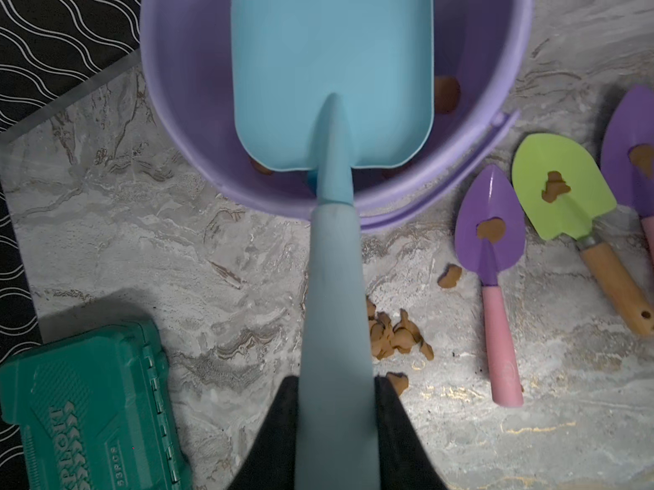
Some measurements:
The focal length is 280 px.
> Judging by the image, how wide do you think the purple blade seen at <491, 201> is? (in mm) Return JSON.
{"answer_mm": 81}
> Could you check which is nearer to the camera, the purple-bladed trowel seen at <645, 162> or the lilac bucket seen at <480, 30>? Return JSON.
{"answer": "lilac bucket"}
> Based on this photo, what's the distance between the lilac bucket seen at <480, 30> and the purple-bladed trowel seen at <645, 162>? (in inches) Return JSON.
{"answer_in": 9.6}
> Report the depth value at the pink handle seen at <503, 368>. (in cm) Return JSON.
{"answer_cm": 26.0}
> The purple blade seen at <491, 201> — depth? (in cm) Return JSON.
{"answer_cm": 28.5}
